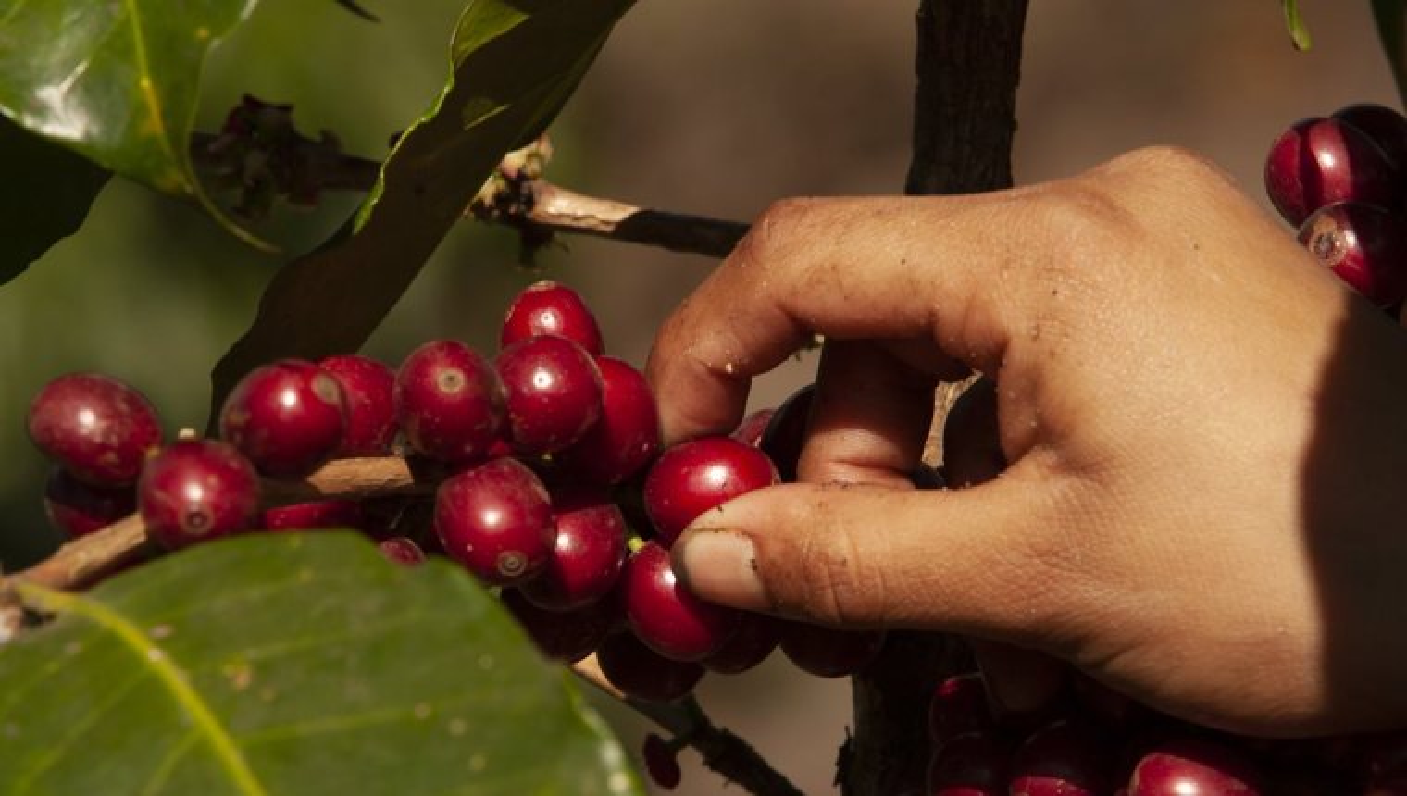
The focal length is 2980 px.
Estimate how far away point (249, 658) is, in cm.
33.4
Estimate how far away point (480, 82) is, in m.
0.421
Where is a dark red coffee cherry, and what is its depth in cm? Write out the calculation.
Position in the image: (95, 428)
Opposite edges: (30, 402), (150, 450)
Size in pixels = √((150 - 30)² + (450 - 402)²) = 129 px
Physical size ≈ 1.6 cm
Depth = focal length · physical size / size in pixels = 2980 · 1.6 / 129 = 37.0 cm
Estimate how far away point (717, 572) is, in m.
0.408
